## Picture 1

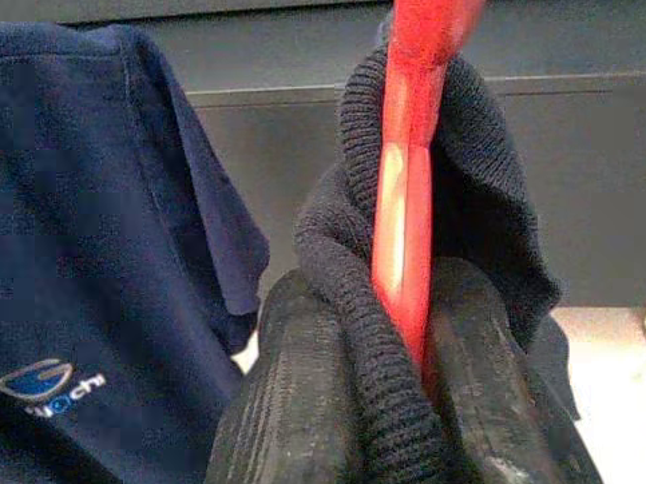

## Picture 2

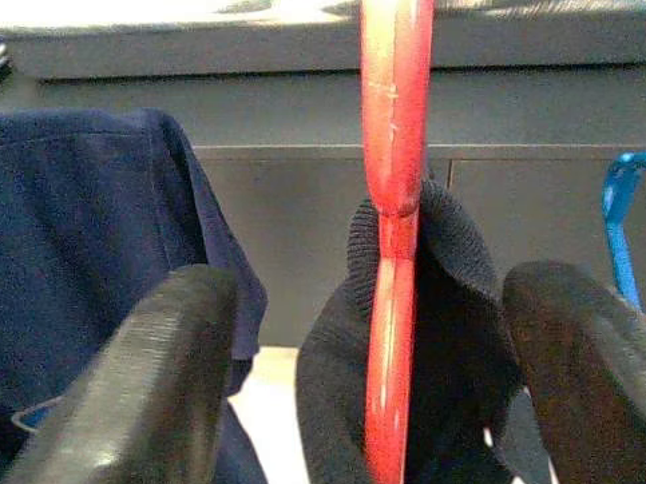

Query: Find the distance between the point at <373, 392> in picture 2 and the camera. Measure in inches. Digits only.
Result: 3.9
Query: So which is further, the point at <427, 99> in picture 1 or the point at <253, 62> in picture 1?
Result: point at <253, 62> in picture 1
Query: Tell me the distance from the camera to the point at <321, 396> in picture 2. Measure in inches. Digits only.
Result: 4.4
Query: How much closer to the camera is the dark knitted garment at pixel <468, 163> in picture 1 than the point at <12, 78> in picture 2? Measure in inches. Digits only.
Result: 25.6
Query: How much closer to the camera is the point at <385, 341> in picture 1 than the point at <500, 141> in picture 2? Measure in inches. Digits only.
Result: 17.0
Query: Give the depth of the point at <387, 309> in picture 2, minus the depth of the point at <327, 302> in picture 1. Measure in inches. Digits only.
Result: 1.1
